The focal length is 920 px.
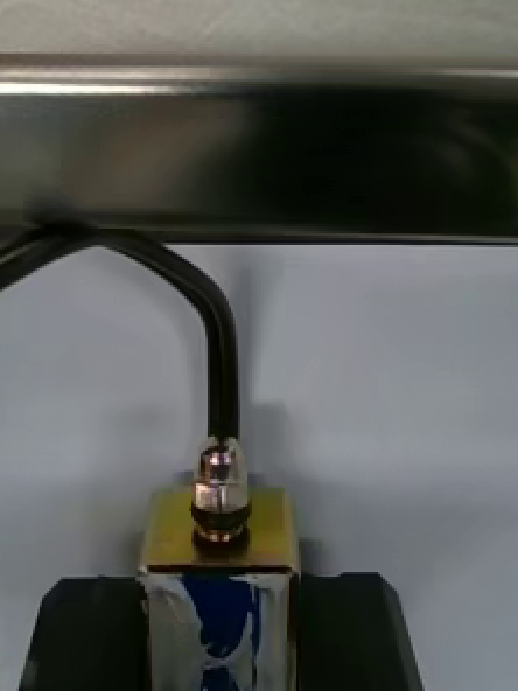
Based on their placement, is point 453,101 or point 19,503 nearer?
point 453,101

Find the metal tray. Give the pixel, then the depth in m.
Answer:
(386,145), 0.059 m

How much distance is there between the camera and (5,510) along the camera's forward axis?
0.110 meters

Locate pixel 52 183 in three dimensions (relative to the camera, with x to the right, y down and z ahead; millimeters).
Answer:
(-14, -11, 61)

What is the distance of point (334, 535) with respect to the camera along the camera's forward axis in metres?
0.111

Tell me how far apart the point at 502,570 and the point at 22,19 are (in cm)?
8.1

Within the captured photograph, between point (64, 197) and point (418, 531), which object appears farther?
point (418, 531)

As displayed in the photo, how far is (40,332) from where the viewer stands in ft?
0.325

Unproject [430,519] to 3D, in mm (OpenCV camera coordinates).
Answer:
(19, 19, 110)

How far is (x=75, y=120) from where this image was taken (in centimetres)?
5.9

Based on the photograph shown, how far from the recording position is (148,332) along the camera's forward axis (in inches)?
3.89

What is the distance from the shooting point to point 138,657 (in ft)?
0.308

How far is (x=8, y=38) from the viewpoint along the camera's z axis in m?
0.086

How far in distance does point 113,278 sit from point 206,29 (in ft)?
0.090

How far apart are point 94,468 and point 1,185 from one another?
0.052 metres

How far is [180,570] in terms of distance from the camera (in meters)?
0.099

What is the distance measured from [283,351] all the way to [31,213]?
43mm

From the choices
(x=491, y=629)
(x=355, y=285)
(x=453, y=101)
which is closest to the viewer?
(x=453, y=101)
